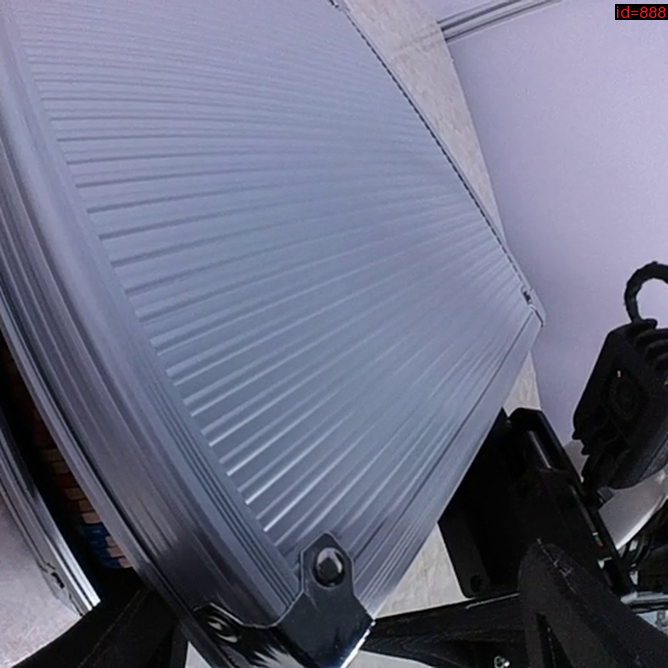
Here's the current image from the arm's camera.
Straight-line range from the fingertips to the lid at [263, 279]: 6.6 cm.
